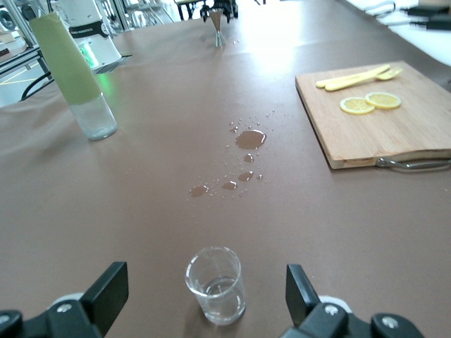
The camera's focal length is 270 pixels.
- gap fingertips the wooden cutting board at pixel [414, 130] (millimeters): 395
